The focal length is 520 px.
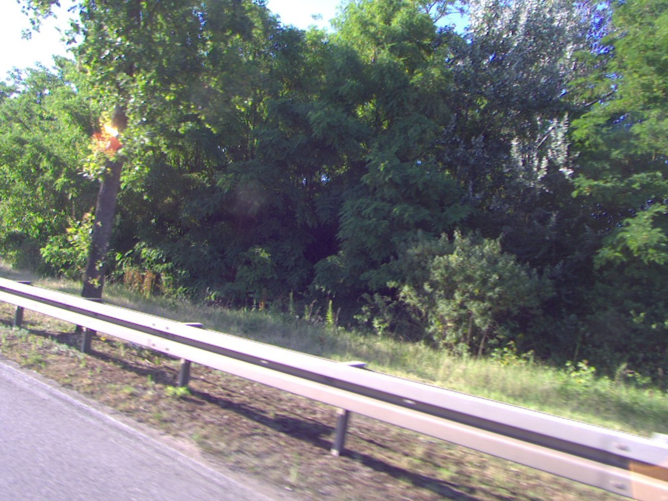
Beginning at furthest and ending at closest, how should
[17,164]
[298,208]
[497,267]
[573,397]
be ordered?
[17,164], [298,208], [497,267], [573,397]

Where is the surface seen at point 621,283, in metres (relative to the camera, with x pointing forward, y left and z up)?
(11.53, -6.23, -0.69)

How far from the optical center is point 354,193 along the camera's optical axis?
14208 mm

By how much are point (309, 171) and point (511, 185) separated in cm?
643

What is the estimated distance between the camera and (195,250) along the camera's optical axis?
16.4m

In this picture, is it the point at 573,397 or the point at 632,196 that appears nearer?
the point at 573,397

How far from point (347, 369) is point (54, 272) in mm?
14461

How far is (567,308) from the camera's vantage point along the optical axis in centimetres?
1394

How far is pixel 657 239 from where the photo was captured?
10388 mm

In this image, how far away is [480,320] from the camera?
393 inches

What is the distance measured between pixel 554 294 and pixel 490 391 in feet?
19.4

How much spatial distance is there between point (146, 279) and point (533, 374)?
11.2m

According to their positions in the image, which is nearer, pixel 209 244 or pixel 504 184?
pixel 504 184

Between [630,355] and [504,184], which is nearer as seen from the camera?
[630,355]

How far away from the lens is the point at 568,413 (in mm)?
6713

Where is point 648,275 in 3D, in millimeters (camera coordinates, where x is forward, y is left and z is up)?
(11375, -6714, -538)

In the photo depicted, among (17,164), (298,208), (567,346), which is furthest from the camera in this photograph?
(17,164)

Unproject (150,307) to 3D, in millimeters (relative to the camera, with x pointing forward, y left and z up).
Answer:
(12683, 4589, -1380)

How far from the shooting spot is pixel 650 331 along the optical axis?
10913 mm

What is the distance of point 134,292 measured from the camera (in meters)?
15.9

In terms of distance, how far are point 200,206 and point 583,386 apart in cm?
1103

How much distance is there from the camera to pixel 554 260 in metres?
13.7

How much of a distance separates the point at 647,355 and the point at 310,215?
9.08m
